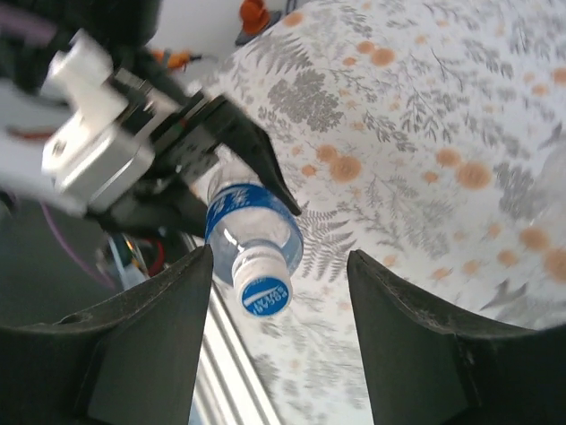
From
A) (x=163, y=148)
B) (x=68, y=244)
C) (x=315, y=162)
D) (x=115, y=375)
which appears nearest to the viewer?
(x=115, y=375)

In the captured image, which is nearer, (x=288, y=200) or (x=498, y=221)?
(x=288, y=200)

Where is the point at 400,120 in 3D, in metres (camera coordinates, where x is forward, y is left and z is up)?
(0.534, -0.180, 0.140)

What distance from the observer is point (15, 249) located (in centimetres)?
66.3

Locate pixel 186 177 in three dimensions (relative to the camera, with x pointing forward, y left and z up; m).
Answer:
(0.280, 0.077, 0.027)

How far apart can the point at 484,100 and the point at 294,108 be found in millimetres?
292

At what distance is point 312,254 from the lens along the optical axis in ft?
1.608

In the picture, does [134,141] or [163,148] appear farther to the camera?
[163,148]

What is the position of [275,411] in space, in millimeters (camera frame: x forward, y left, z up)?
(425, 9, -240)

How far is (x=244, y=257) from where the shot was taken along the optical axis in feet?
0.625

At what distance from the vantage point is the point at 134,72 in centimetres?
23.7

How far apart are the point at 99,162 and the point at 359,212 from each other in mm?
387

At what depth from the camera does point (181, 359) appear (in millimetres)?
104

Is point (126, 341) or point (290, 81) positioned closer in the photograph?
point (126, 341)

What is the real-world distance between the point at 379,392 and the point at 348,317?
0.356m

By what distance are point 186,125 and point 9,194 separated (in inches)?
27.49

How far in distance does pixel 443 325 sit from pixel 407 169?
462 mm

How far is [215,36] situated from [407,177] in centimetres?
51.2

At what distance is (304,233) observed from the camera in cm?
50.6

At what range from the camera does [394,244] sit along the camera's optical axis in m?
0.463

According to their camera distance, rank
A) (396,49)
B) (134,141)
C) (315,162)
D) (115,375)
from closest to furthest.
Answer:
(115,375), (134,141), (315,162), (396,49)

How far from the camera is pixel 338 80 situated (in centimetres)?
60.1

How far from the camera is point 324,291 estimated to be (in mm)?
465
